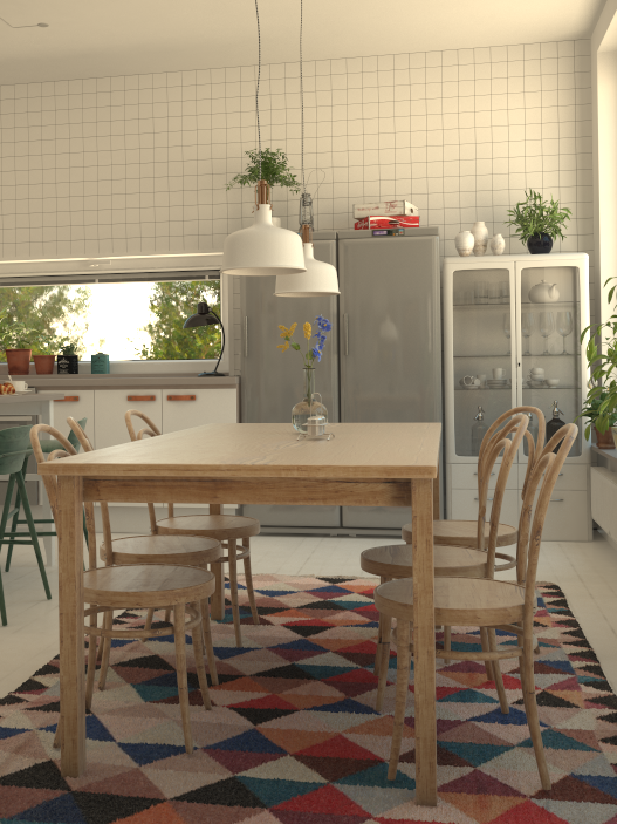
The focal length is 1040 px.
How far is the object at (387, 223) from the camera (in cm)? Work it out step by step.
Edge pixels: (354, 223), (419, 221)
Real size ≈ 38.5 cm
Apparent size = √((419 − 354)² + (223 − 221)²) = 65 px
Distance from the camera = focal length × real size / apparent size = 1040 × 38.5 / 65 = 616.0 cm
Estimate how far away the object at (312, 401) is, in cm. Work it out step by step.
Edge pixels: (318, 315), (317, 437)
Real size ≈ 39.8 cm
Apparent size = √((318 − 317)² + (437 − 315)²) = 122 px
Distance from the camera = focal length × real size / apparent size = 1040 × 39.8 / 122 = 339.3 cm
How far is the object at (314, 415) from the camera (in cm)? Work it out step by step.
Edge pixels: (314, 391), (314, 439)
Real size ≈ 14.2 cm
Apparent size = 439 − 391 = 48 px
Distance from the camera = focal length × real size / apparent size = 1040 × 14.2 / 48 = 307.7 cm
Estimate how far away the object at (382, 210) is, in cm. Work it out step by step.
Edge pixels: (353, 211), (417, 207)
Real size ≈ 37.5 cm
Apparent size = √((417 − 353)² + (211 − 207)²) = 64 px
Distance from the camera = focal length × real size / apparent size = 1040 × 37.5 / 64 = 609.4 cm
